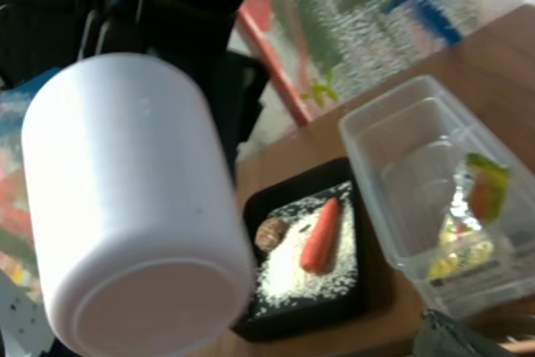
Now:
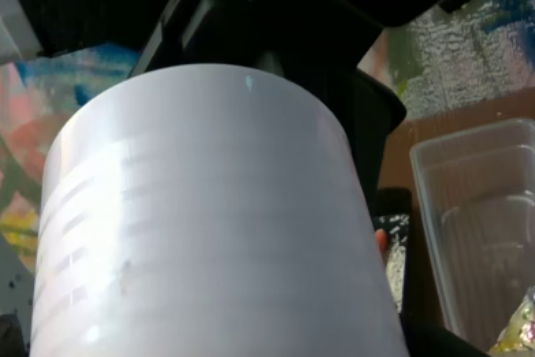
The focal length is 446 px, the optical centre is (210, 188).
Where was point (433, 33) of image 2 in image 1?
[342, 24]
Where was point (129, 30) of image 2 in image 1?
[64, 58]
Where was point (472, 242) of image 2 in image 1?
[407, 188]
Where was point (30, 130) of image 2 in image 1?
[3, 188]
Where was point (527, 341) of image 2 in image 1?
[455, 249]
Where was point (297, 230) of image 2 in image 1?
moved
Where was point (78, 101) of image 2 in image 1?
hidden
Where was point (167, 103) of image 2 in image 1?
moved
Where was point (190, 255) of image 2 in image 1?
moved
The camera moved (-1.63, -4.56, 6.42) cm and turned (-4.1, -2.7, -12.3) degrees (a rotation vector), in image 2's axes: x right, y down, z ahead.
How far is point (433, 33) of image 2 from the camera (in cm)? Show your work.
In image 1: (342, 24)
Lens distortion: small
Corrected for the turn = (342, 24) rotated by (4.1, 2.7, 12.3) degrees = (406, 20)
Parallax in x = 406 − 433 = -27 px
Pixels from centre = 406 − 210 = 196 px
Depth = (focal length × move right − pixels from centre × move ahead) ÷ parallax = (446 × (-1.63) − 196 × 6.42) ÷ (-27) = (-726.98 − 1258.32) ÷ (-27) = -1985.3 ÷ (-27) = 73.5 cm
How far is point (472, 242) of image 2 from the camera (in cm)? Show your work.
In image 1: (407, 188)
Lens distortion: small
Corrected for the turn = (407, 188) rotated by (4.1, 2.7, 12.3) degrees = (431, 201)
Parallax in x = 431 − 472 = -41 px
Pixels from centre = 431 − 210 = 221 px
Depth = (focal length × move right − pixels from centre × move ahead) ÷ parallax = (446 × (-1.63) − 221 × 6.42) ÷ (-41) = (-726.98 − 1418.82) ÷ (-41) = -2145.8 ÷ (-41) = 52.3 cm
